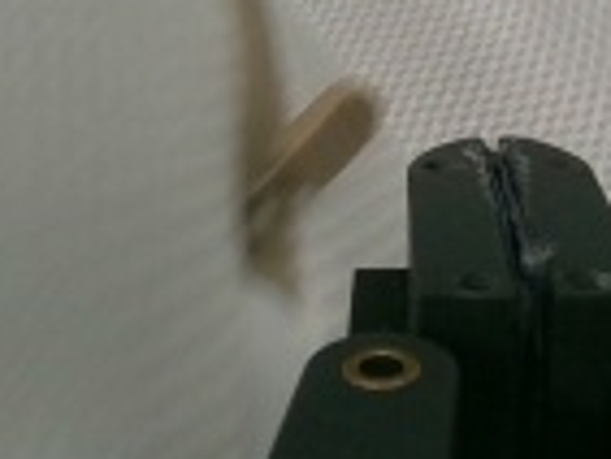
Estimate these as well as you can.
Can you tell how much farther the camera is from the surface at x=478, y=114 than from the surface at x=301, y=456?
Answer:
Around 0.154 metres deeper.
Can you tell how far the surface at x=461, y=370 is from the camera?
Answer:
Its depth is about 0.079 metres.
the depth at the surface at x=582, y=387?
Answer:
I'd estimate 0.077 metres.
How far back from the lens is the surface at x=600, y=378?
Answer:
Somewhere near 0.077 metres.
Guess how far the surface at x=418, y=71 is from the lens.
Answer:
Estimated at 0.230 metres.
